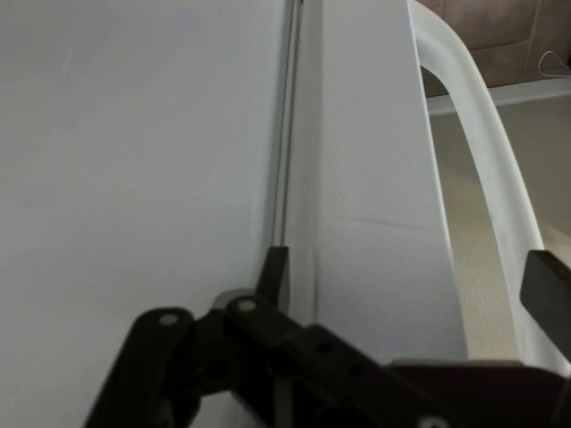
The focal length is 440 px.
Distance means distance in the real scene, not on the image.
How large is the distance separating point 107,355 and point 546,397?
149 millimetres

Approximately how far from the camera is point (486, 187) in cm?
21.7

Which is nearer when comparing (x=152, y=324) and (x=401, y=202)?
(x=152, y=324)

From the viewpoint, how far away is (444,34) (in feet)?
0.890

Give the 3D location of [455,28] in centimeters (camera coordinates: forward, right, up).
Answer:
(139.0, 55.5, 60.9)

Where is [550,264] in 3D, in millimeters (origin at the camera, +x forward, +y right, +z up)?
(135, 86, -16)

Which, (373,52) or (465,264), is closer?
(373,52)

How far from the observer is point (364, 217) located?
0.173 m

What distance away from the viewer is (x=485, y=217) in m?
1.341

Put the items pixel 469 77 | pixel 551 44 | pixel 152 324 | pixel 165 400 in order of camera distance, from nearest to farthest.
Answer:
pixel 165 400, pixel 152 324, pixel 469 77, pixel 551 44

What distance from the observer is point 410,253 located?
0.529ft

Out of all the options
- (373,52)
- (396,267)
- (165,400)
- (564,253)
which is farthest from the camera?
(564,253)

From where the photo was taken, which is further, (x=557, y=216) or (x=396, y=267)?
(x=557, y=216)

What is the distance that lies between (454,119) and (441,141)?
11.1cm

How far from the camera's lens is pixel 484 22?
4.473ft

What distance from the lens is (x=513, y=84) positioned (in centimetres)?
155.2

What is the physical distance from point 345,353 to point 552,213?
1451 millimetres

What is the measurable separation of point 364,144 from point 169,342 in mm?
124

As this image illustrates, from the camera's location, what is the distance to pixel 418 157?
18.2cm

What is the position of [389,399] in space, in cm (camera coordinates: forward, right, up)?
(7.2, 1.8, -3.1)

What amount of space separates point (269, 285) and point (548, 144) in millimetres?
1590

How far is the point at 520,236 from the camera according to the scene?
0.190 meters

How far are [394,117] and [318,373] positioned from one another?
0.463ft
